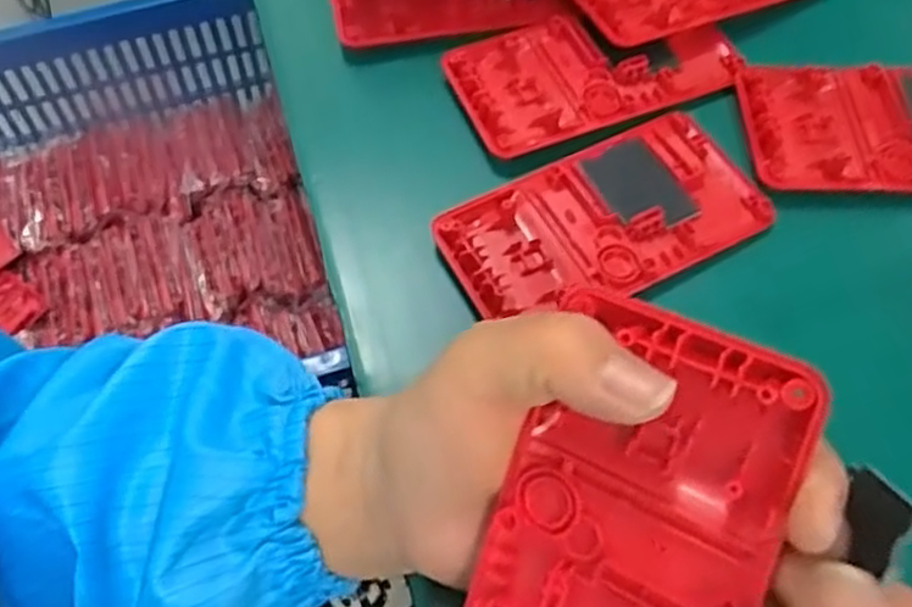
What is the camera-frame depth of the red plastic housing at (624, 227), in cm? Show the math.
Edges: (461, 292), (735, 167)
Actual size parallel to the image plane ≈ 11.4 cm
Size in pixels = √((735 - 461)² + (292 - 167)²) = 301 px
Focal length ≈ 830 px
Distance = focal length · actual size / size in pixels = 830 · 11.4 / 301 = 31.4 cm
